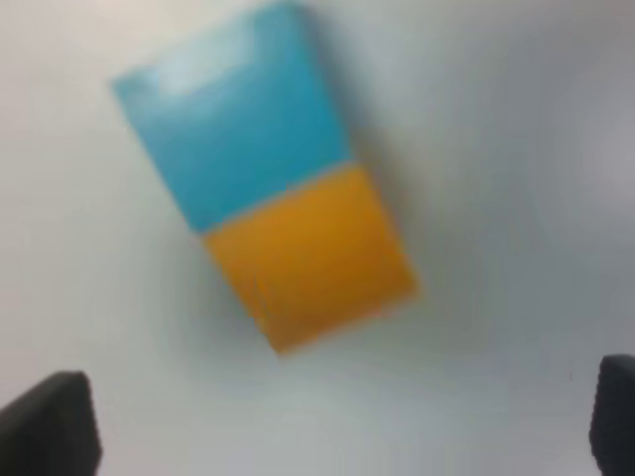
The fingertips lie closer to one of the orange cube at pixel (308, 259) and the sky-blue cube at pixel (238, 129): the orange cube.
